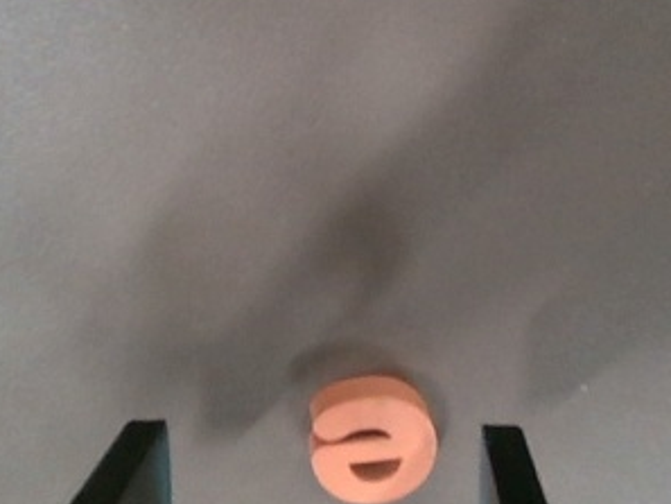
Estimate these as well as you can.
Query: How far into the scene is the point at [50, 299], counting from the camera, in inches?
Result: 6.5 in
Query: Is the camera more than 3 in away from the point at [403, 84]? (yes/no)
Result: yes
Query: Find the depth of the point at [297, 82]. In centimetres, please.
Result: 15.3 cm
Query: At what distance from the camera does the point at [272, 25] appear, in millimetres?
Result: 149 mm
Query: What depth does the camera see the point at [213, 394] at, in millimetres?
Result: 177 mm
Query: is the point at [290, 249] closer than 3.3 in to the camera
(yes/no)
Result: no
